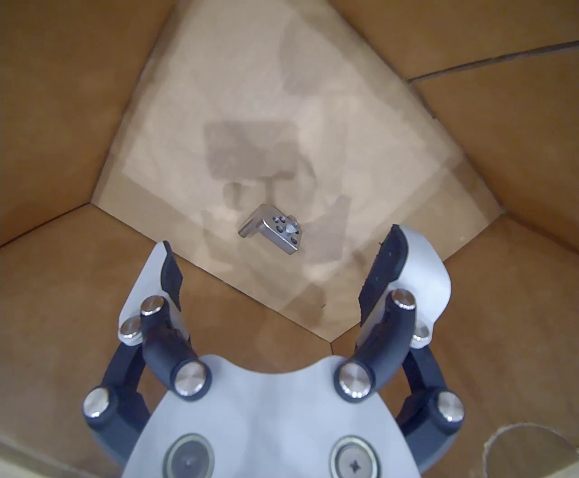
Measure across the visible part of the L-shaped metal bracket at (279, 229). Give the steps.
Physical size ≈ 4.5 cm
Edge pixels: (248, 218), (300, 237)
Size in pixels = sqrt((300 - 248)^2 + (237 - 218)^2) = 55 px
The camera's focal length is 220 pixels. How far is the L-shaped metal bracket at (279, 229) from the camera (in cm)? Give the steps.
Depth = focal length * physical size / size in pixels = 220 * 4.5 / 55 = 18.0 cm
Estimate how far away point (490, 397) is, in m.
0.116
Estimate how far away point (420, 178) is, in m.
0.166
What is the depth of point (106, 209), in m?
0.180
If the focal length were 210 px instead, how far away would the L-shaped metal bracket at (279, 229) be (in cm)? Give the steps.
Depth = focal length * physical size / size in pixels = 210 * 4.5 / 55 = 17.2 cm
